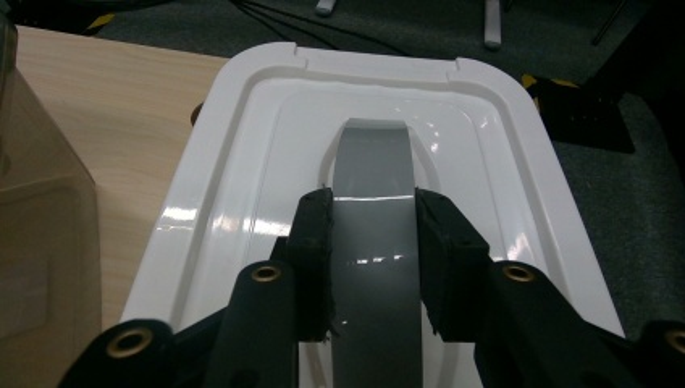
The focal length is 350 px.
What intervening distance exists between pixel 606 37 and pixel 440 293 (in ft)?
6.896

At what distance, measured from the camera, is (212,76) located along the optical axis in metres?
0.358

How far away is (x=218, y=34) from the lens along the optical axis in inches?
55.80

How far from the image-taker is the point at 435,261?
0.266ft

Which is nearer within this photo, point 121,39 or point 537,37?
point 121,39

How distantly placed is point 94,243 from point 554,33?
1.961 metres

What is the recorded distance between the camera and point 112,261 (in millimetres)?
245

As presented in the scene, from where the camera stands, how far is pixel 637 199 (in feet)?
3.615

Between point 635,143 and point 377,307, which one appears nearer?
point 377,307

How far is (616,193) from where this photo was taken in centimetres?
111.0

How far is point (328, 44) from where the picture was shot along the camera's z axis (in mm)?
1427

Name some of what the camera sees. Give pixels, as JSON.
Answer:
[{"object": "grey handle", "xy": [375, 162]}]

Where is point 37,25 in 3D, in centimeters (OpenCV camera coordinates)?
(-109.9, -61.6, 126.6)

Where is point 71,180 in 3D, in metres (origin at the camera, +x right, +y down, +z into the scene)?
(-0.183, -0.010, 0.236)

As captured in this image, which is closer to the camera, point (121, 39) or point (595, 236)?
point (595, 236)

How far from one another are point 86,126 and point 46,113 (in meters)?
0.102

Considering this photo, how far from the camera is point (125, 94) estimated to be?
33.4 centimetres

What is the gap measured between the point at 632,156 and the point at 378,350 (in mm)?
1513
